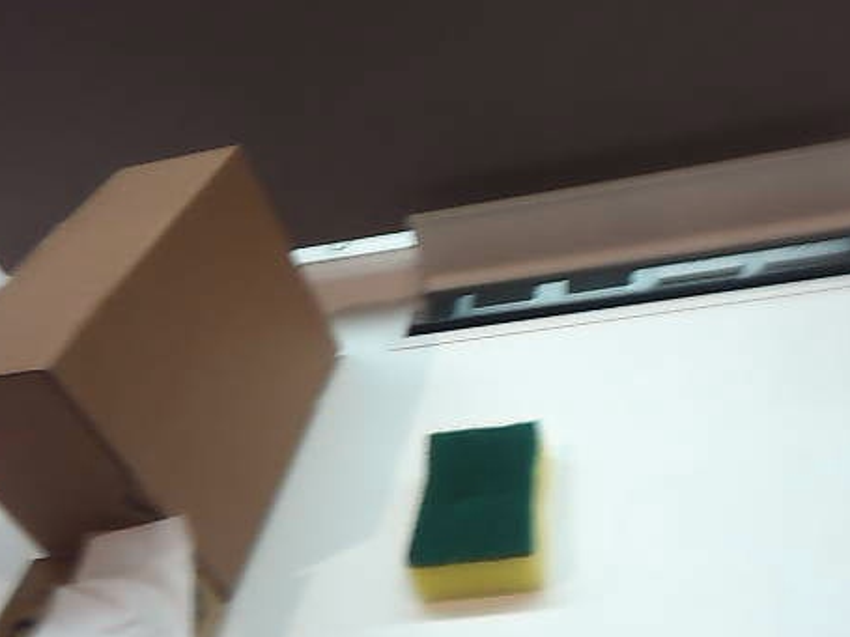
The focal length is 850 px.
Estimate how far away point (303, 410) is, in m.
0.590
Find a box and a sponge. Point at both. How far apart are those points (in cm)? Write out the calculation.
Box: at (133, 383), depth: about 42.9 cm
Sponge: at (479, 533), depth: about 44.4 cm
Gap in the image plane: about 19.0 cm
Depth gap = 44.4 - 42.9 = 1.5 cm
Straight-line distance = sqrt(gap in the image plane^2 + depth gap^2) = sqrt(19.0^2 + 1.5^2) = 19.1 cm
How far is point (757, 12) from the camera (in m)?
0.612
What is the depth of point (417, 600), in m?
0.455
